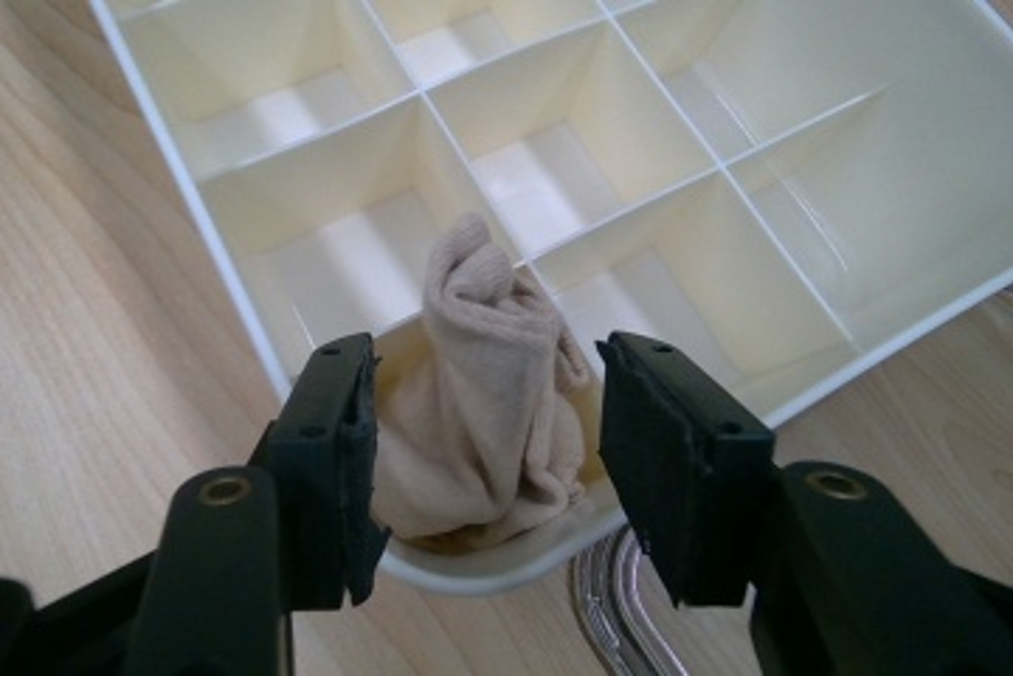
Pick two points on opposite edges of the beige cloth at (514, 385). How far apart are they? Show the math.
Real span ≈ 4.4 cm
Endpoints: (401, 380), (581, 388)
Apparent span = √((581 − 401)² + (388 − 380)²) = 180 px
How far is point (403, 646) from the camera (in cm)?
17.1
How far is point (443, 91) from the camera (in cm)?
17.3
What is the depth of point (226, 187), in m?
0.163
